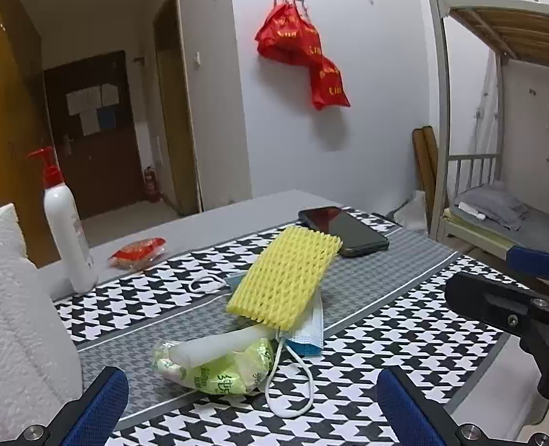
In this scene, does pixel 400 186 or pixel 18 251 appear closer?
pixel 18 251

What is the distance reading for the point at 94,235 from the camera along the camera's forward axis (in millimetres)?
2719

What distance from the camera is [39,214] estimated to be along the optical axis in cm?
180.0

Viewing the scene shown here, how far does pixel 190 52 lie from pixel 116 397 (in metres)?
2.057

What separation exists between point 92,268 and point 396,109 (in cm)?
205.5

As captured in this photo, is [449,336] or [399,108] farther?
[399,108]

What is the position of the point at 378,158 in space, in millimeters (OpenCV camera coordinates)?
(685, -444, 1885)

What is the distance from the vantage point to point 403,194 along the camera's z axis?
2.135m

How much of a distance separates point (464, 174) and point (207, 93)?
162.2 cm

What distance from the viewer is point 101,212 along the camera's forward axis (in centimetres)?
339.5

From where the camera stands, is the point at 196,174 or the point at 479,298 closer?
the point at 479,298

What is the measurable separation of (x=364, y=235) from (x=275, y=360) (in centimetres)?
25.3

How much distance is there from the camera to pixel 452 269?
0.341 meters

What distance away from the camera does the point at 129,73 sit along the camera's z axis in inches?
122.16

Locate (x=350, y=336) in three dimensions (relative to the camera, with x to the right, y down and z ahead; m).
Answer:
(0.069, 0.098, 0.247)

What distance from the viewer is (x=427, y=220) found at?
6.750ft

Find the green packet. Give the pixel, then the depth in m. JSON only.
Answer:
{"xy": [220, 371], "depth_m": 0.186}

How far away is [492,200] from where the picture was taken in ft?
4.139

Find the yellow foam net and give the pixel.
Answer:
[284, 283]
